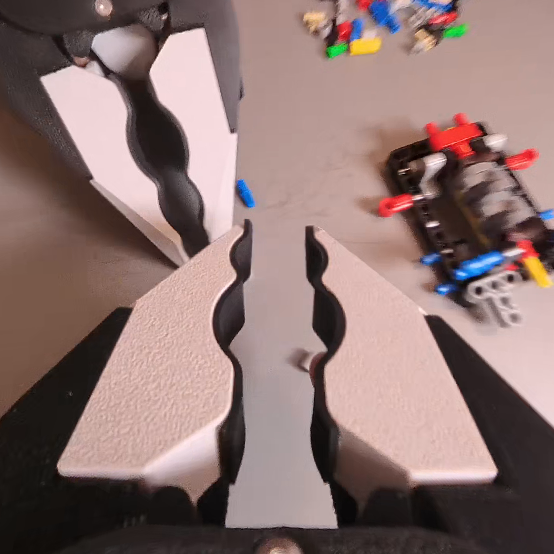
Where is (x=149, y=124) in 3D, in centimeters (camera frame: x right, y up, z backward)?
(-7.4, 8.8, -24.5)

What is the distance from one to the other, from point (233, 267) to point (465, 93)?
20.9 centimetres

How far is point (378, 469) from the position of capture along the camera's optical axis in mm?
67

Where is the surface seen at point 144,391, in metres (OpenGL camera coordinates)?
(-0.023, -0.020, -0.076)

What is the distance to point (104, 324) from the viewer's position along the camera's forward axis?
0.301ft

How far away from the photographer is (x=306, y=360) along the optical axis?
19.6 centimetres

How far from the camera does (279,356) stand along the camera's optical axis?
7.77 inches

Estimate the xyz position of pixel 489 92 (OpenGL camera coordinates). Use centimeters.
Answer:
(12.5, 10.8, -24.2)

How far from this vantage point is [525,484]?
2.44 inches

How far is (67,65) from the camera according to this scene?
0.16m

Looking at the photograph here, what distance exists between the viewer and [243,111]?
246 millimetres

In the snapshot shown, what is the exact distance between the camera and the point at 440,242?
20.3 cm

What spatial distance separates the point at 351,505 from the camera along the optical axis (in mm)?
175
